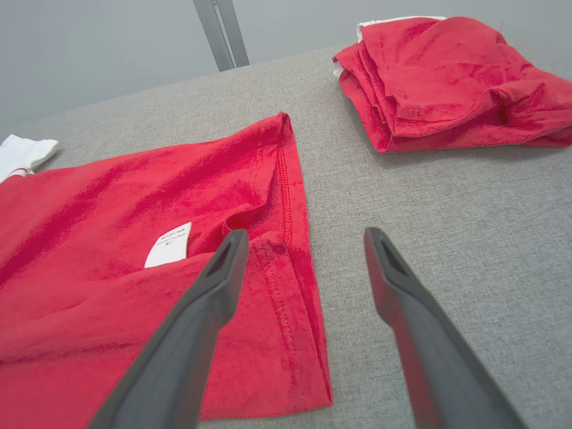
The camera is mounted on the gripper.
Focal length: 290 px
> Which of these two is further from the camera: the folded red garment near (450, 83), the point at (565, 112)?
The folded red garment near (450, 83).
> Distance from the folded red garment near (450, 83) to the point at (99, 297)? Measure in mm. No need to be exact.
294 millimetres.
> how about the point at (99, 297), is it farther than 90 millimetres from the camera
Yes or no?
Yes.
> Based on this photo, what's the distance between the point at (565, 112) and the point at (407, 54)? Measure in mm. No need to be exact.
127 millimetres.
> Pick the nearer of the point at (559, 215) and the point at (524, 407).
The point at (524, 407).
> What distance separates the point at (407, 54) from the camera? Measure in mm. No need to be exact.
250 millimetres.
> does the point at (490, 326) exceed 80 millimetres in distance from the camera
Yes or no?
Yes.
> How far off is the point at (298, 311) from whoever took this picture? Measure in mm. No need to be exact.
160 millimetres.
